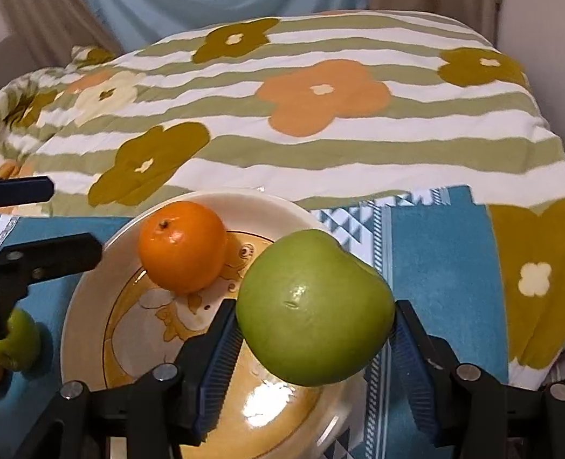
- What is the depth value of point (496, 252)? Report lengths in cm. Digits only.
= 18.6
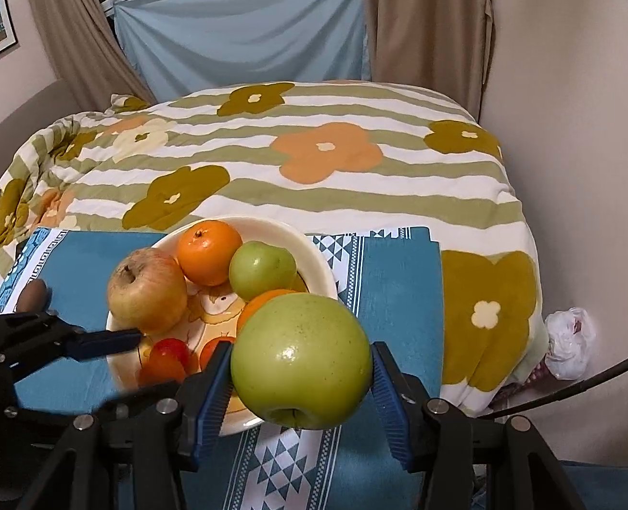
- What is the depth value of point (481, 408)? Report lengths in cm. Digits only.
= 40.0
